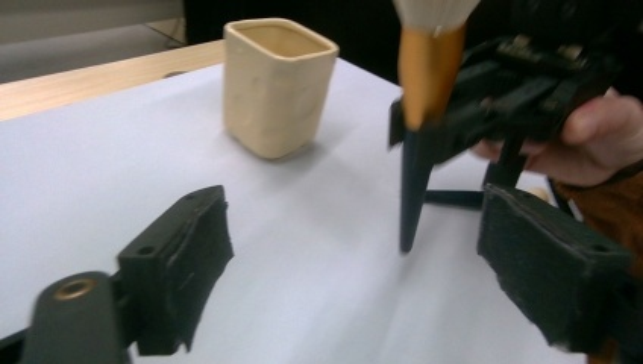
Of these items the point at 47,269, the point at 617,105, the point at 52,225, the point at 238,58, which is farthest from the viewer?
the point at 238,58

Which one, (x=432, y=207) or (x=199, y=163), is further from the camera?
(x=432, y=207)

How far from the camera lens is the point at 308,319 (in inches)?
8.67

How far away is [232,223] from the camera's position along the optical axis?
264mm

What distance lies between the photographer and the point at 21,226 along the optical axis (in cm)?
22.1

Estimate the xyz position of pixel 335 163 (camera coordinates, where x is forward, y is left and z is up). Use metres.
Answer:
(0.353, -0.015, 0.021)

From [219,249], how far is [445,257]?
0.816 ft

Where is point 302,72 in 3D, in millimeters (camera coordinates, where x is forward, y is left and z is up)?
(274, 16, 92)

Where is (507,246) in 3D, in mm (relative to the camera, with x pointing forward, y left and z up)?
(82, -46, -16)

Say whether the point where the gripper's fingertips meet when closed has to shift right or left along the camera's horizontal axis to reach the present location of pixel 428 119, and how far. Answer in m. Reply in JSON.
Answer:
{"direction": "right", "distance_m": 0.041}

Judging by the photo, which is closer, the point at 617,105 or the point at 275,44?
the point at 617,105

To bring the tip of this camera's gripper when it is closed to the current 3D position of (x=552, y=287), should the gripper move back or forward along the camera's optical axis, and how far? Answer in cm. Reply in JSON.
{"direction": "back", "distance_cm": 4.5}

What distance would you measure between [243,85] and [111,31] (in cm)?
146.2

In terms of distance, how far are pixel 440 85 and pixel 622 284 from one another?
4.27 inches

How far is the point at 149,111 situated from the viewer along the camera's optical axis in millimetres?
345

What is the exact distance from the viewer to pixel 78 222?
0.23m

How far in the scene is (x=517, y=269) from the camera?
7.9 centimetres

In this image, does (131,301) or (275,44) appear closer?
(131,301)

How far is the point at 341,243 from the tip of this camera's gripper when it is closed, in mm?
167

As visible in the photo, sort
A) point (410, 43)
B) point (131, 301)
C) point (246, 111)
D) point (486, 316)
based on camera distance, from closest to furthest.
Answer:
point (131, 301) < point (410, 43) < point (486, 316) < point (246, 111)

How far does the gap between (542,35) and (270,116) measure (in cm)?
20.3

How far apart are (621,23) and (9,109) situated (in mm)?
493

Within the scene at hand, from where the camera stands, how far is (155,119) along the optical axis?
338 mm

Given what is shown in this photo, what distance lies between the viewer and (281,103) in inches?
11.15

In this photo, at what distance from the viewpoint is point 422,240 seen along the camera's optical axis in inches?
11.73

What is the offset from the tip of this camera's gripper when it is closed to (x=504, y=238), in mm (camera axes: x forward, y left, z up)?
(-30, -37, -7)

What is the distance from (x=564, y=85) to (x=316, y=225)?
0.635ft
